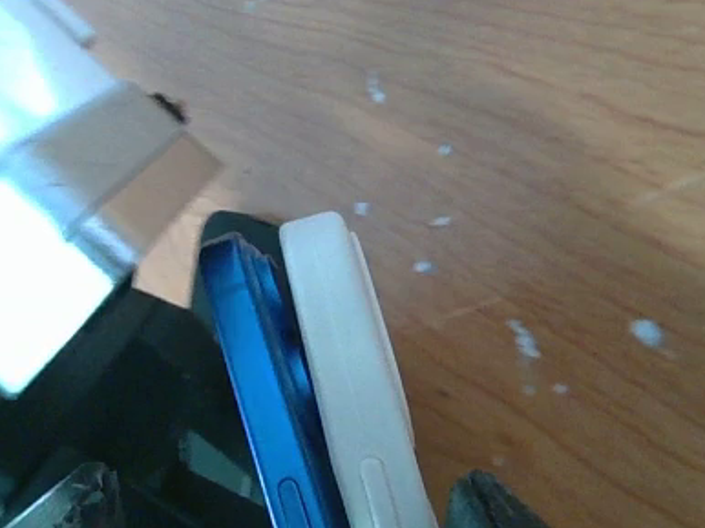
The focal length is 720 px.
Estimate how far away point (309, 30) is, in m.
0.22
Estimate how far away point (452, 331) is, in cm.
15.9
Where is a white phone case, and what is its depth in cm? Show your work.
Pixel: (373, 421)
Edges: (333, 464), (413, 445)
Size in the image = √((413 − 333)² + (464 − 445)²) = 82 px
True size ≈ 1.1 cm
Depth = focal length × true size / size in the image = 720 × 1.1 / 82 = 9.7 cm
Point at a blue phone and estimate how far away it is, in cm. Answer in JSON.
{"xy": [296, 494], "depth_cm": 9.7}
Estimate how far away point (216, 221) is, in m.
0.24
